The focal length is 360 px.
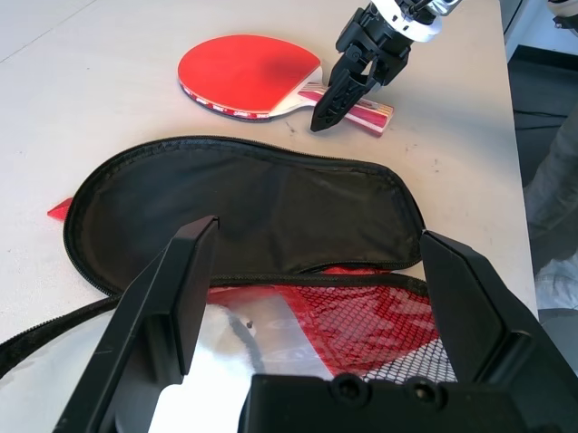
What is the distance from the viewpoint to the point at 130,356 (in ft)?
0.224

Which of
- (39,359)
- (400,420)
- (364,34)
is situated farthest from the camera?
(364,34)

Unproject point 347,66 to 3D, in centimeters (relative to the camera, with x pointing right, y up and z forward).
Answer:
(5.4, 14.1, 33.5)

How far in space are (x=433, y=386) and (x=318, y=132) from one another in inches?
13.32

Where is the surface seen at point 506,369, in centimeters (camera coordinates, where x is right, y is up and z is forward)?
(5.0, -3.5, 8.1)

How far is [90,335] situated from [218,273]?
92 mm

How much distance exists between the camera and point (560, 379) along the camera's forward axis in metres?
0.069

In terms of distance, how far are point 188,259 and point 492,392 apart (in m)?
0.073

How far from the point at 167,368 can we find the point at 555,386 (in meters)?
0.083

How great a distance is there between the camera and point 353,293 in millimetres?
259

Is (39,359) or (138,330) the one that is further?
(39,359)

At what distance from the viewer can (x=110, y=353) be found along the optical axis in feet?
0.223

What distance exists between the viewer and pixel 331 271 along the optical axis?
0.912ft

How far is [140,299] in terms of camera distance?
0.081 meters

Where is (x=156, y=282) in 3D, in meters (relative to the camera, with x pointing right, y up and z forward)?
(-0.032, -0.016, 0.086)

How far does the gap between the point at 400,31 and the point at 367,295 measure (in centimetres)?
21.9

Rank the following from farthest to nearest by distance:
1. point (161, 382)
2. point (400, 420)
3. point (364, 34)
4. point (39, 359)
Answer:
point (364, 34)
point (39, 359)
point (161, 382)
point (400, 420)

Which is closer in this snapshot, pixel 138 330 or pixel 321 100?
pixel 138 330

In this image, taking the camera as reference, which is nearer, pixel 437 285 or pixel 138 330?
pixel 138 330

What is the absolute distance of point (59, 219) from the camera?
291 millimetres

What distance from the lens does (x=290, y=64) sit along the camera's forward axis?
432 millimetres

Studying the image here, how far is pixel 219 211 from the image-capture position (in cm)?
30.2
